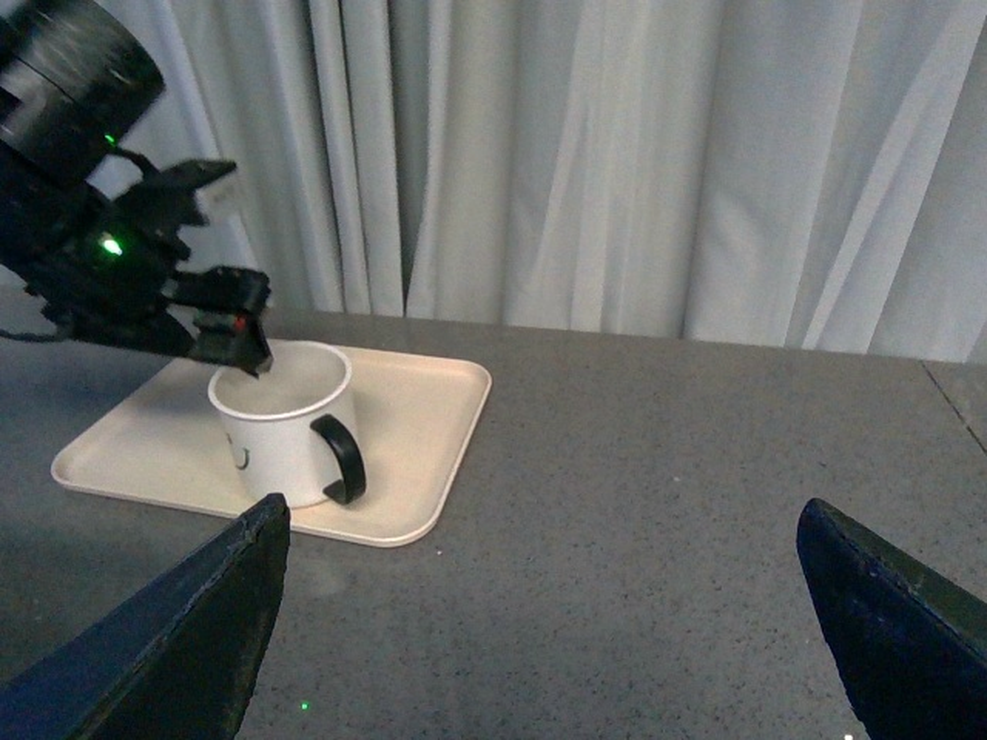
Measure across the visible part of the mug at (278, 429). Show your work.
Physical span ~ 8.6 cm
Opposite edges: (232, 449), (352, 398)
Apparent span = sqrt((352 - 232)**2 + (449 - 398)**2) = 130 px
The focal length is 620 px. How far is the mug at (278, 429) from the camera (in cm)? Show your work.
Depth = focal length * physical span / apparent span = 620 * 8.6 / 130 = 41.0 cm
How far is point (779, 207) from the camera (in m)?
0.52
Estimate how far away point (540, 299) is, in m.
0.63
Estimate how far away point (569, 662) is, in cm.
33.4
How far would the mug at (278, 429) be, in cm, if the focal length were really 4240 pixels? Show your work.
Depth = focal length * physical span / apparent span = 4240 * 8.6 / 130 = 280.5 cm
